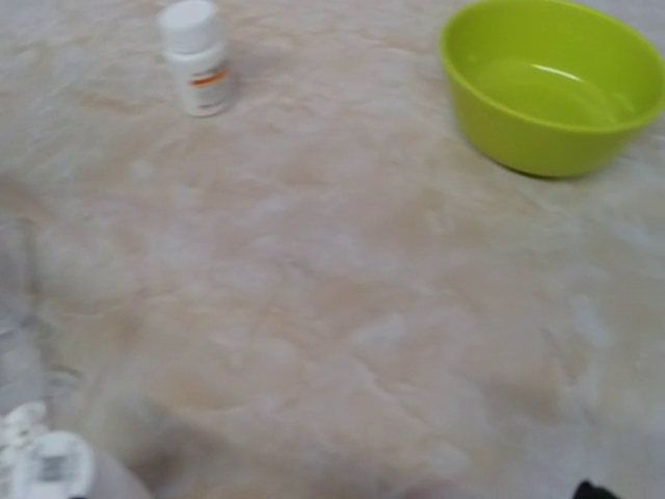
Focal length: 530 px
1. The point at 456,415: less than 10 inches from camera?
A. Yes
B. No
A. Yes
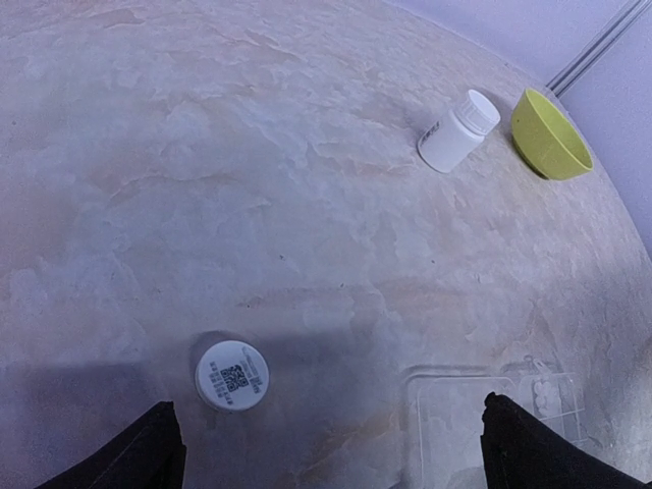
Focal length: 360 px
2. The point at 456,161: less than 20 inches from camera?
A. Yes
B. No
A. Yes
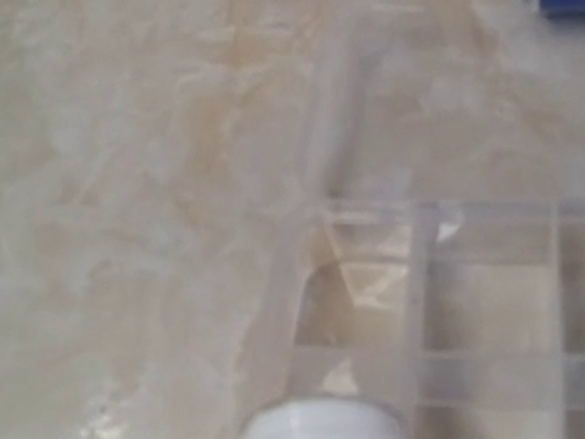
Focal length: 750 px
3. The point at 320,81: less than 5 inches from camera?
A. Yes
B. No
B. No
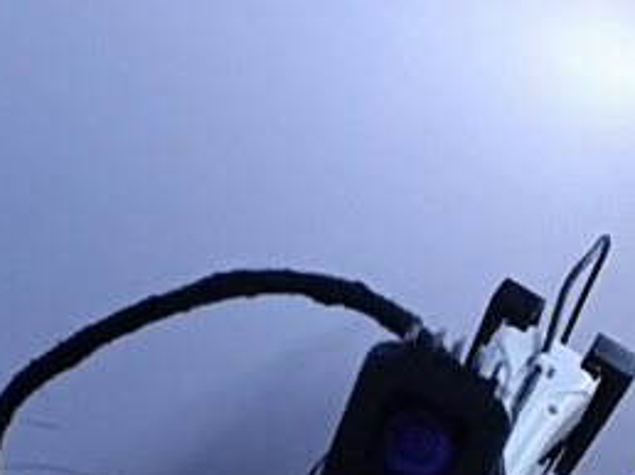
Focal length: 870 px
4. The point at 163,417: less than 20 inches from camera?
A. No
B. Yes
A. No
